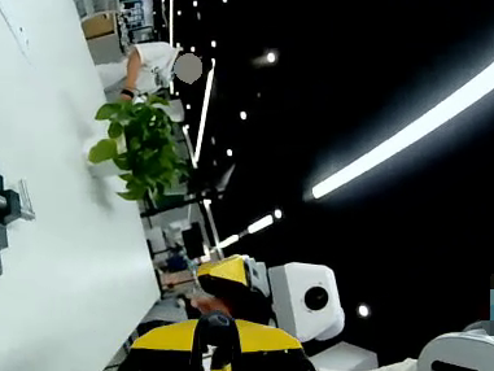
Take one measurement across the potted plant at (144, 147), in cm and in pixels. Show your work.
Real size: about 25.2 cm
Edge pixels: (92, 164), (174, 138)
Apparent size = sqrt((174 - 92)^2 + (164 - 138)^2) = 86 px
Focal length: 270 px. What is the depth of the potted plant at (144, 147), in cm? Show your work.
Distance from the camera = focal length * real size / apparent size = 270 * 25.2 / 86 = 79.1 cm
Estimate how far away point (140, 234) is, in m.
1.673
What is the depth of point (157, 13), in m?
4.849
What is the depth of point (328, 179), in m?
2.469
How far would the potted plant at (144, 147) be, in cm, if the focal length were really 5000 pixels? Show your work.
Distance from the camera = focal length * real size / apparent size = 5000 * 25.2 / 86 = 1465.1 cm
